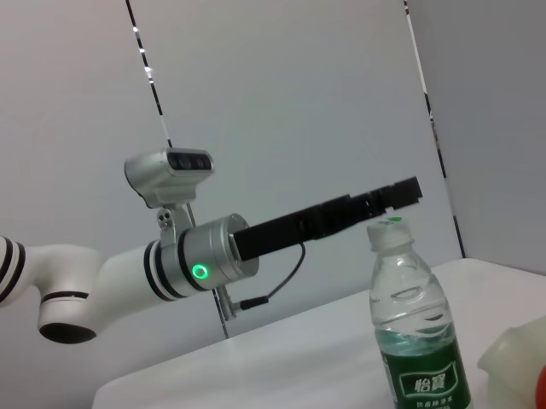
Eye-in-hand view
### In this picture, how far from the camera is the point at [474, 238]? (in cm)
Looks like 81.2 centimetres.

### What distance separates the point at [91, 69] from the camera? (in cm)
72.5 centimetres from the camera.

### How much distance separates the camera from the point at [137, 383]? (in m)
It's roughly 0.688 metres from the lens.

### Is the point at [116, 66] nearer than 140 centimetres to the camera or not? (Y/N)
Y

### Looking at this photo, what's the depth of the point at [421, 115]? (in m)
Depth: 0.823 metres.

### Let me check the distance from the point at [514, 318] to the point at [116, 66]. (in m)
Somewhere around 0.605 metres.

